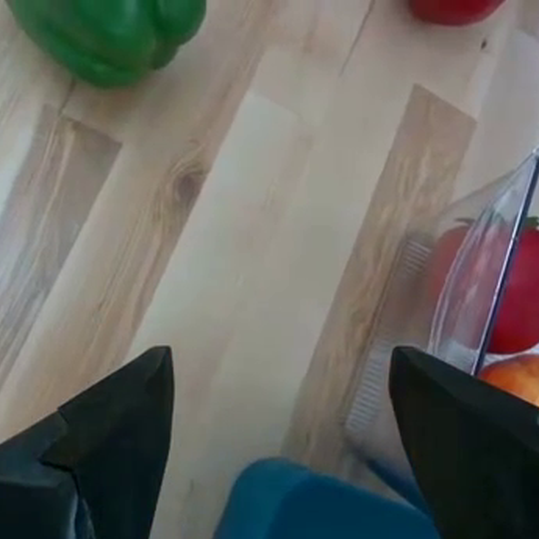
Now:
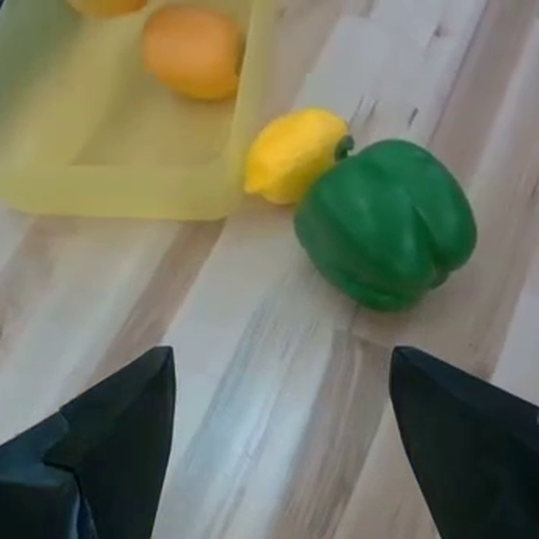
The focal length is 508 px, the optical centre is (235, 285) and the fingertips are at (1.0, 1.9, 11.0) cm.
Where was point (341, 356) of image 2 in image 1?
[48, 139]
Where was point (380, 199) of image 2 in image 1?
out of view
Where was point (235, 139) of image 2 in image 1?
out of view
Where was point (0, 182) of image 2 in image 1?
out of view
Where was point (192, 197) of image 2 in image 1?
out of view
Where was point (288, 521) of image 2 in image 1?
out of view
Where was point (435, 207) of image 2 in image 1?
out of view
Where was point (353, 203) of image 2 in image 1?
out of view
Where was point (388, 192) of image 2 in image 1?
out of view
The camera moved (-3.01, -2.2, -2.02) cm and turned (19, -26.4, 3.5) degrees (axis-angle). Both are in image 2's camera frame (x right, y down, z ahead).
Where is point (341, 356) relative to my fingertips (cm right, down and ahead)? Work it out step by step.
Same point in image 1: (48, 139)
Lens distortion: small
Corrected for the turn = (48, 139) rotated by (-19, 26.4, -3.5) degrees = (291, 321)
Parallax in x = 291 - 341 = -50 px
Pixels from centre = 291 - 235 = 56 px
Depth = (focal length * move right - pixels from centre * move ahead) / parallax = (508 * (-3.01) - 56 * (-2.02)) / (-50) = (-1529.08 - (-113.12)) / (-50) = -1415.96 / (-50) = 28.3 cm
Right of the camera = (x - centre x) * depth / focal length = (341 - 235) * 28.3 / 508 = 5.9 cm
Down from the camera = (y - centre y) * depth / focal length = (356 - 285) * 28.3 / 508 = 4.0 cm
Offset = (right, down, depth) - fingertips = (5.9, 4.0, 28.3) - (1.0, 1.9, 11.0) = (4.9, 2.1, 17.3) cm
Is that point where the fingertips would close? no
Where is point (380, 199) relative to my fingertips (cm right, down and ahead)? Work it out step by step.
Same point in image 1: out of view, so can't triangulate
Estimated depth ~ 23.6 cm
Right of the camera = (x - centre x) * depth / focal length = (380 - 235) * 23.6 / 508 = 6.7 cm
Down from the camera = (y - centre y) * depth / focal length = (199 - 285) * 23.6 / 508 = -4.0 cm
Offset = (right, down, depth) - fingertips = (6.7, -4.0, 23.6) - (1.0, 1.9, 11.0) = (5.7, -5.9, 12.6) cm
Is that point where the fingertips would close? no
